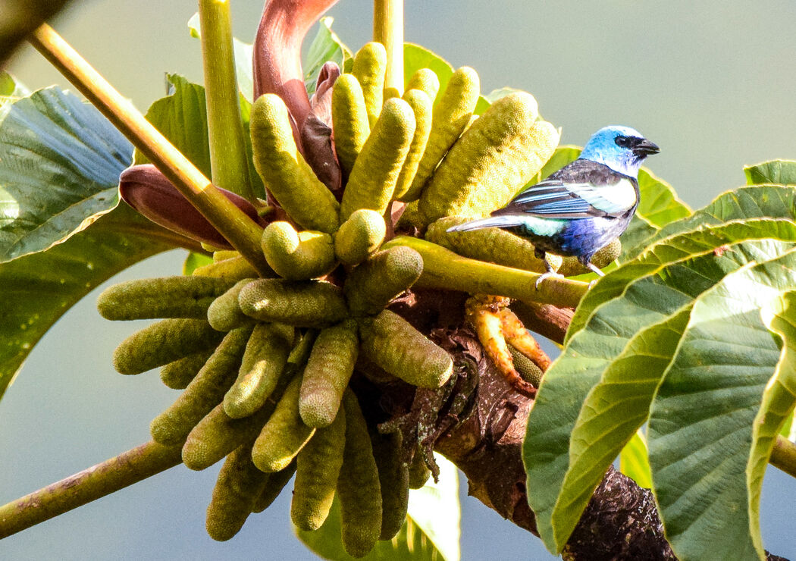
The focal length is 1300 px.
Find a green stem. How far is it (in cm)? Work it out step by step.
Pixel: (154, 148)
Endpoints: (36, 31), (268, 267)
Size in the image = sqrt((268 - 36)^2 + (267 - 31)^2) = 331 px
Real size ≈ 15.6 cm
Depth = focal length * real size / size in the image = 1300 * 15.6 / 331 = 61.3 cm
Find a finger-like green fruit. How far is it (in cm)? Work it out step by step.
Pixel: (358, 484)
Endpoints: (349, 390), (361, 556)
Size in the image = sqrt((361 - 349)^2 + (556 - 390)^2) = 166 px
Real size ≈ 8.5 cm
Depth = focal length * real size / size in the image = 1300 * 8.5 / 166 = 66.6 cm
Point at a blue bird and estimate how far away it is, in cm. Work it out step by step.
Pixel: (578, 201)
Endpoints: (448, 230), (656, 146)
Size in the image = sqrt((656 - 448)^2 + (230 - 146)^2) = 224 px
Real size ≈ 13.0 cm
Depth = focal length * real size / size in the image = 1300 * 13.0 / 224 = 75.4 cm
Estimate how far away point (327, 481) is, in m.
0.64
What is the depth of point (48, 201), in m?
0.75
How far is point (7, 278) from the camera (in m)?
0.81
